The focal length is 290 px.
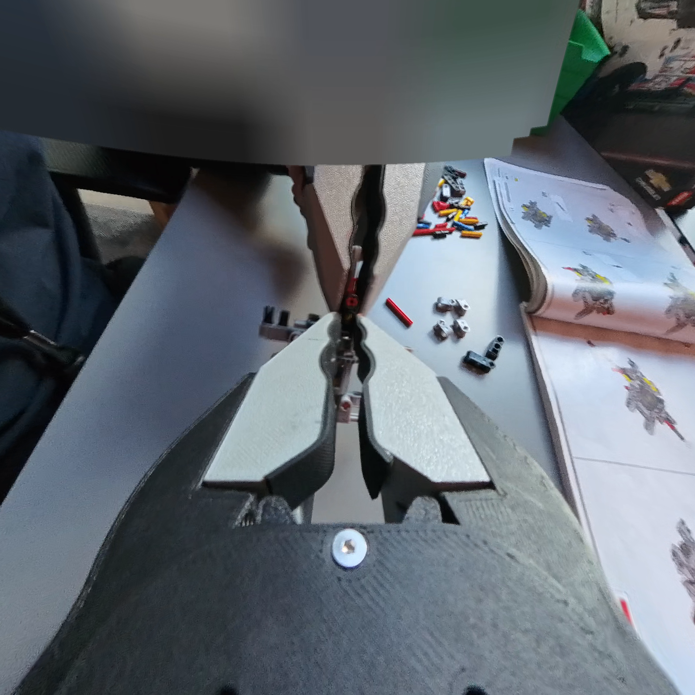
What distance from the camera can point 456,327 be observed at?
24.8cm

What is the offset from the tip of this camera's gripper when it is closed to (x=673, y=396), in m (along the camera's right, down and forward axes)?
(0.273, 0.055, 0.091)

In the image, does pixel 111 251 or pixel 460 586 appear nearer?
pixel 460 586

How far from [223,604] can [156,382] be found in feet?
0.611

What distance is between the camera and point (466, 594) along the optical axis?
45 millimetres

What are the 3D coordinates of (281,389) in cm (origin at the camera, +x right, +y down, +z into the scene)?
(-2.0, 1.3, 9.0)

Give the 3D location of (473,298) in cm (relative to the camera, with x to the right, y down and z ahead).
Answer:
(11.8, -4.6, 27.3)

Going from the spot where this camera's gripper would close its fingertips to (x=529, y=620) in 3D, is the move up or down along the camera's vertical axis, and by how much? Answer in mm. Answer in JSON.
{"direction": "down", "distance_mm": 53}

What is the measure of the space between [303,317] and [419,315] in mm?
101

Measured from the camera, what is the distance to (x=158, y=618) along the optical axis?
42 mm

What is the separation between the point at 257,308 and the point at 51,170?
0.863 feet

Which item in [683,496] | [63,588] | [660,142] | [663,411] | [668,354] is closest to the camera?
[63,588]

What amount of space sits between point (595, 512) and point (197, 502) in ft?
0.802

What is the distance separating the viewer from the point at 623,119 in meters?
0.428

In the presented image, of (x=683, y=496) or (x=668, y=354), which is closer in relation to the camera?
(x=683, y=496)

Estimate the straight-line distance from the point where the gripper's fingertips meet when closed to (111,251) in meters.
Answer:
1.301

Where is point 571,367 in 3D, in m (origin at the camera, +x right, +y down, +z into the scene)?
(0.187, 0.017, 0.243)

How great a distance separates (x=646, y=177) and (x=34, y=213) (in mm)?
692

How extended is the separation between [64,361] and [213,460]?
0.230 metres

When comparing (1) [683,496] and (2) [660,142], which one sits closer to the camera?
(1) [683,496]

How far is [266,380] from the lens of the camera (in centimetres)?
9.3

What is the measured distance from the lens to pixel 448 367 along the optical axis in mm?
233

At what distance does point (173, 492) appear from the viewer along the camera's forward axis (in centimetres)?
6.2

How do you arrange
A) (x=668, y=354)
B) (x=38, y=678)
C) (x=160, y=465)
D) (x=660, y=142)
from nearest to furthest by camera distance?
(x=38, y=678)
(x=160, y=465)
(x=668, y=354)
(x=660, y=142)

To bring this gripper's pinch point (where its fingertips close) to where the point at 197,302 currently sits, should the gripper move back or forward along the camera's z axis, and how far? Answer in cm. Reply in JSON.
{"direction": "forward", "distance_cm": 7.5}

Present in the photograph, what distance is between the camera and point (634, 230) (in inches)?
14.39

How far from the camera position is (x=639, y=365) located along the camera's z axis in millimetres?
255
